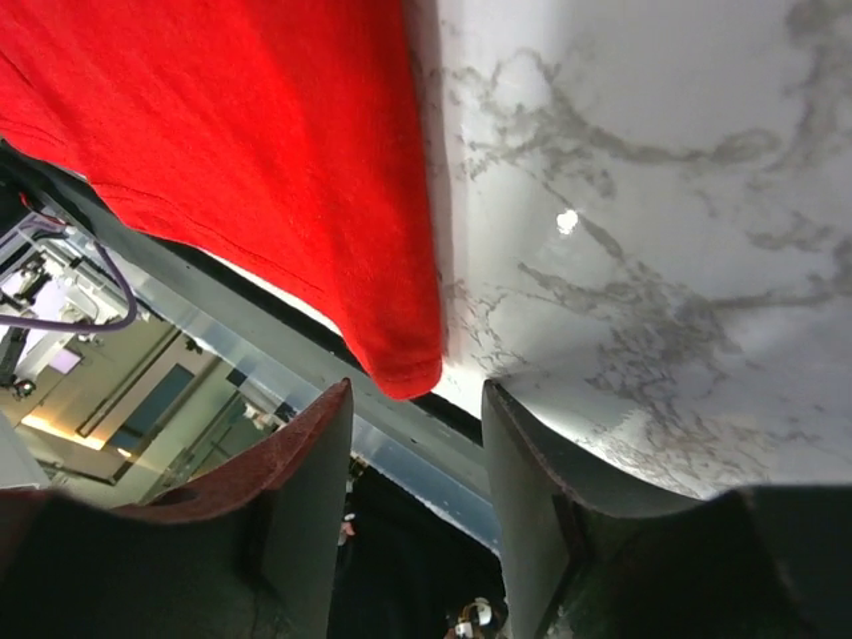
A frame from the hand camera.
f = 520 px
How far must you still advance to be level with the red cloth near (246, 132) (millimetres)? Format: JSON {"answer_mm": 8}
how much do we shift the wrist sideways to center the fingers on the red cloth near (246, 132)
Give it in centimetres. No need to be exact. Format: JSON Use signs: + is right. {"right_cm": -3}
